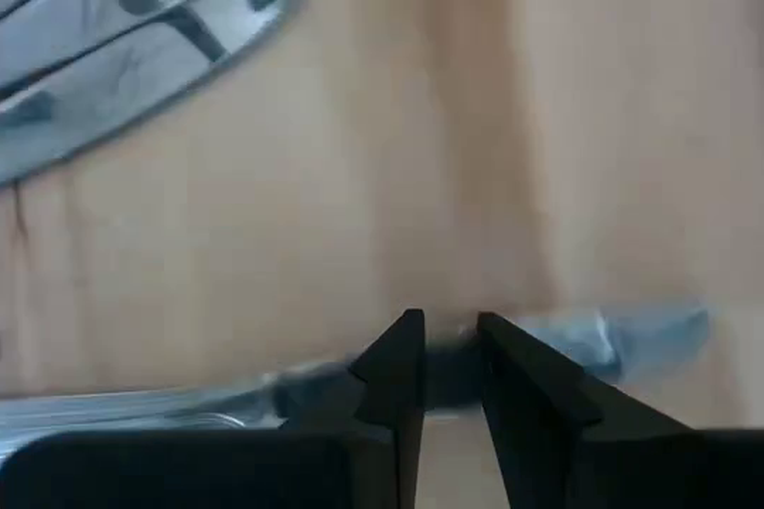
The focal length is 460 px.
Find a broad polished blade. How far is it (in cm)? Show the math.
Position in the image: (112, 86)
Opposite edges: (98, 50), (135, 120)
Span in pixels = sqrt((135 - 98)**2 + (120 - 50)**2) = 79 px
Physical span ~ 2.0 cm
Depth = focal length * physical span / span in pixels = 460 * 2.0 / 79 = 11.6 cm
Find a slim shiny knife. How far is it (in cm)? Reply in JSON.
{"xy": [75, 64], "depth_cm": 11.6}
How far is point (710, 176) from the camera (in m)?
0.12
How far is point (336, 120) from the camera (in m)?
0.12
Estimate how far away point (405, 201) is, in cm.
12.1
